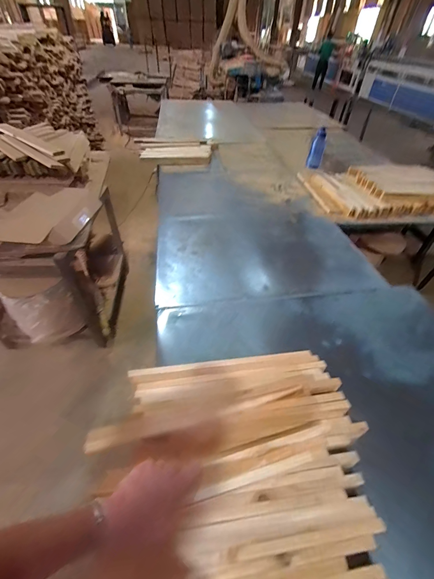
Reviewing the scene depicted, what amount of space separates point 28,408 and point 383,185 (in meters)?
2.696

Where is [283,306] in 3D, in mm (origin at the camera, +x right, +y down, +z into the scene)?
(242, 61, 969)

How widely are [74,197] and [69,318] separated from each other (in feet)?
2.256

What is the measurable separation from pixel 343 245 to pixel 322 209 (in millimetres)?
390

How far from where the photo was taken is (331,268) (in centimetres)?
115.7

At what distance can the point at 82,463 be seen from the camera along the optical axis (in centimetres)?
126.7

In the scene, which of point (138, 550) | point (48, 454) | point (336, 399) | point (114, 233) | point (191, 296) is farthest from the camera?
point (114, 233)

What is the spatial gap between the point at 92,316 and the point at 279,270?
1.130 meters

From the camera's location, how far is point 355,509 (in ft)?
1.721

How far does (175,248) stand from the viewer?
124.8 centimetres

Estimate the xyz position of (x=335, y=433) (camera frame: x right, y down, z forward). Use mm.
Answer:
(277, 337, 620)

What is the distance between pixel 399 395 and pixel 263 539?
52.0 centimetres

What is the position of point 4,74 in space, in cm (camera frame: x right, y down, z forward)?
(-155.1, -157.1, 193.3)

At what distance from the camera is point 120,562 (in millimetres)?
424

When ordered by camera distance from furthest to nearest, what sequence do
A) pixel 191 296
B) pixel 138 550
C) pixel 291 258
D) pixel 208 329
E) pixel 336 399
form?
pixel 291 258, pixel 191 296, pixel 208 329, pixel 336 399, pixel 138 550

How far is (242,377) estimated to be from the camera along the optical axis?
2.330 feet

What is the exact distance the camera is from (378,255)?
6.849 ft

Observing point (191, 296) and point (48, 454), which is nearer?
point (191, 296)

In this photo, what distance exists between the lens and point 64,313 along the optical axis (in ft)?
4.519

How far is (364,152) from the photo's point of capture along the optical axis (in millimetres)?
2287

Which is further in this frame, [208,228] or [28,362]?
[28,362]

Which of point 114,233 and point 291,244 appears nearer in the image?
point 291,244

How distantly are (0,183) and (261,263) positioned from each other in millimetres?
1551
